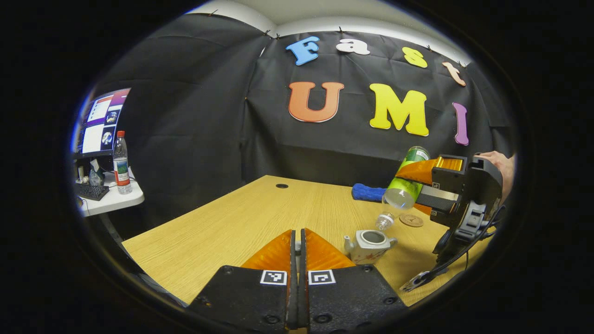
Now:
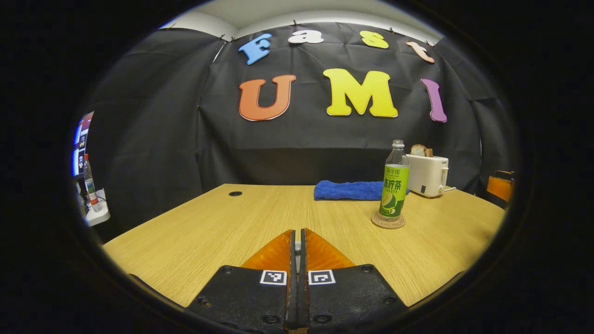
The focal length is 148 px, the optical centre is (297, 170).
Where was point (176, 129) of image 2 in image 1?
[222, 118]
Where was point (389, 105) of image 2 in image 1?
[423, 124]
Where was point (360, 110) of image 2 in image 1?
[398, 126]
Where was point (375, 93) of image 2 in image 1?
[412, 112]
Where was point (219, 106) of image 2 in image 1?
[268, 102]
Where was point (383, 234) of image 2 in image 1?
[410, 233]
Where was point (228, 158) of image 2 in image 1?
[272, 152]
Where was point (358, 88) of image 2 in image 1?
[398, 105]
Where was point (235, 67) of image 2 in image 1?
[283, 66]
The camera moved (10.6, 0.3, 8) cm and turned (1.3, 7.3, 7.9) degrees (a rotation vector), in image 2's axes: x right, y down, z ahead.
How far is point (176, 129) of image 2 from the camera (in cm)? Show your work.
Same point in image 1: (222, 118)
Lens distortion: too large to triangulate
Estimated depth ≈ 56.8 cm
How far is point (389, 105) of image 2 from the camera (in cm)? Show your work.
Same point in image 1: (423, 124)
Lens distortion: too large to triangulate
Estimated depth ≈ 51.6 cm
